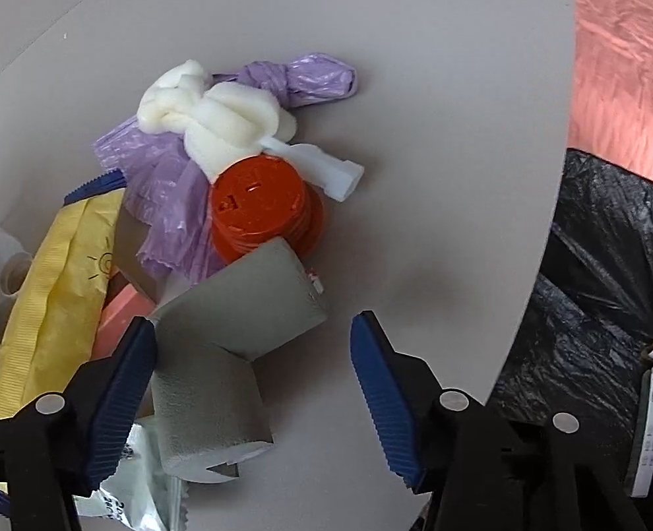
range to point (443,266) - 156 millimeters
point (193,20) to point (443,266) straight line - 259 millimeters
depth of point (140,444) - 118 millimeters
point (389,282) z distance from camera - 156 millimeters
